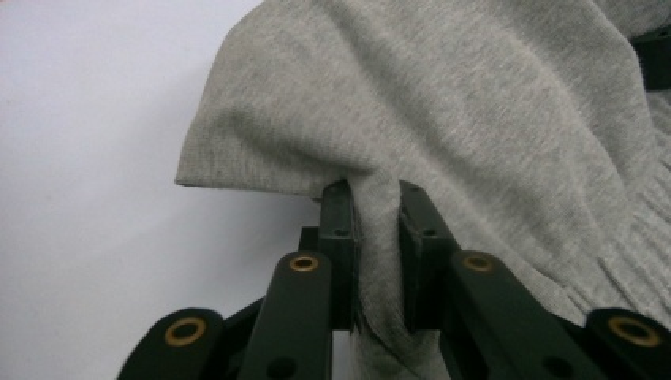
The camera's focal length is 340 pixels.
<question>How far from the camera would you say the surface at [315, 165] is?</question>
<answer>9.7 cm.</answer>
<question>How far away does the surface at [94, 157] sit from the point where this was shot?</question>
<answer>18.5 cm.</answer>
<question>Which is at less depth: the surface at [640, 187] or the surface at [291, 279]?</question>
<answer>The surface at [291, 279].</answer>
